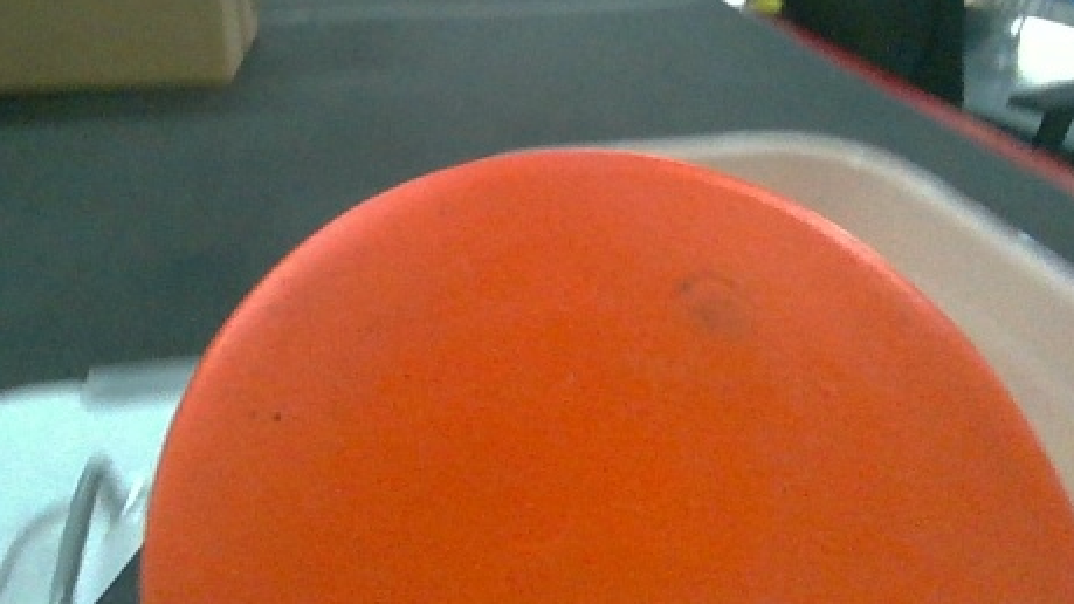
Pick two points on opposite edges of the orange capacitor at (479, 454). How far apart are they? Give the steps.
Physical span ≈ 6.3 cm
Edge pixels: (162, 454), (1044, 454)
Span in pixels = 1044 - 162 = 882 px
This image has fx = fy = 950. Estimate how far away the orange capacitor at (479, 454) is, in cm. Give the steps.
Distance from the camera = focal length * physical span / span in pixels = 950 * 6.3 / 882 = 6.8 cm
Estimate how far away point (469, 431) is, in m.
0.06
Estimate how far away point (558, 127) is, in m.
1.00
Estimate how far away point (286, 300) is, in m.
0.07
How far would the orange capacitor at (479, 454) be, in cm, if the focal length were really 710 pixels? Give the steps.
Distance from the camera = focal length * physical span / span in pixels = 710 * 6.3 / 882 = 5.1 cm
